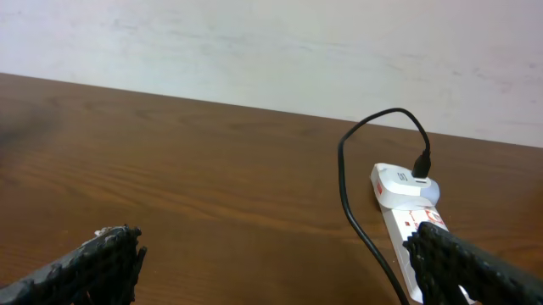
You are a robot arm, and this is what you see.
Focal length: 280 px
Which one's further back, the black plug at <422, 165> or the spot at pixel <217, 120>?
Answer: the spot at pixel <217, 120>
Which one's further back, the spot at pixel <149, 132> or the spot at pixel <464, 113>?
Answer: the spot at pixel <464, 113>
Which one's further back, the spot at pixel <49, 216> or the spot at pixel <204, 100>?
Answer: the spot at pixel <204, 100>
Which one's further back, the spot at pixel <219, 240> or the spot at pixel <336, 20>?
Answer: the spot at pixel <336, 20>
